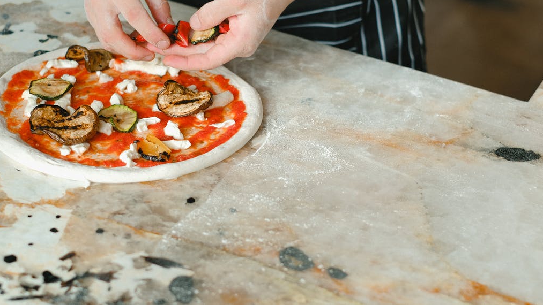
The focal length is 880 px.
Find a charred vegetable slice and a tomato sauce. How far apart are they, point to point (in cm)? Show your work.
Charred vegetable slice: pixel (65, 123), depth ≈ 92.4 cm
Tomato sauce: pixel (136, 102), depth ≈ 100.3 cm
Gap in the image plane ≈ 7.2 cm
Depth gap = 100.3 − 92.4 = 7.9 cm
Distance = √(gap in the image plane² + depth gap²) = √(7.2² + 7.9²) = 10.7 cm
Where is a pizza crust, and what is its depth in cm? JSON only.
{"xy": [97, 173], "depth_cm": 88.5}
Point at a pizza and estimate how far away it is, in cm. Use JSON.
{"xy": [118, 116], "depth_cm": 95.7}
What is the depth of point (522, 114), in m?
1.024
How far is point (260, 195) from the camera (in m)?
0.891
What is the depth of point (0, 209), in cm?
85.6
